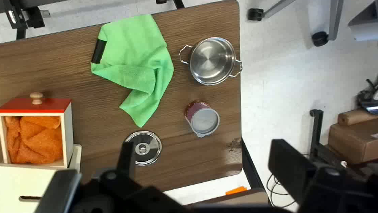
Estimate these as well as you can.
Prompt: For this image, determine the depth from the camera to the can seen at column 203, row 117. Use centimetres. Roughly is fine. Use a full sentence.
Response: The camera sees the can seen at column 203, row 117 at a depth of 55 centimetres.

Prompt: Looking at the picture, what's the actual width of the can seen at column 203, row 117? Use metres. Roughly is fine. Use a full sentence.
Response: The true width of the can seen at column 203, row 117 is 0.06 metres.

